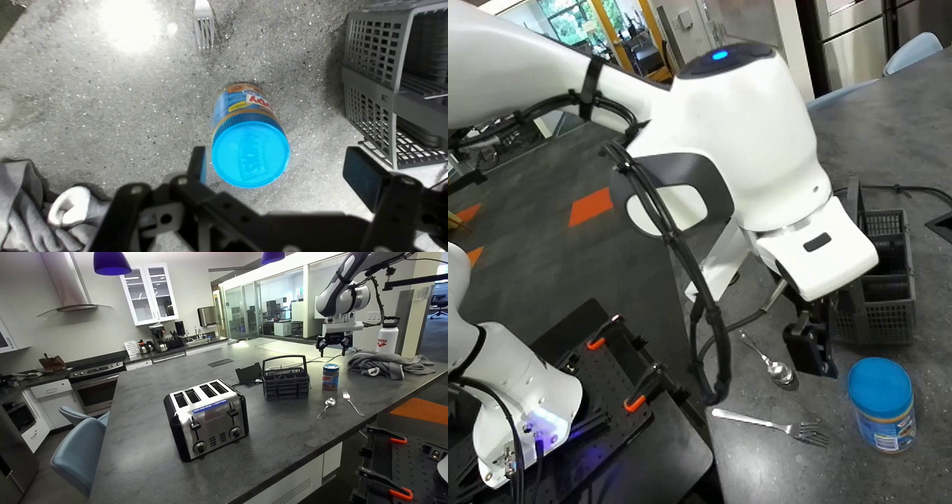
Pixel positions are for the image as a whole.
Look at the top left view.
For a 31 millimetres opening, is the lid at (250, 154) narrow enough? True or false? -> False.
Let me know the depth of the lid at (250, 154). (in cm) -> 22.7
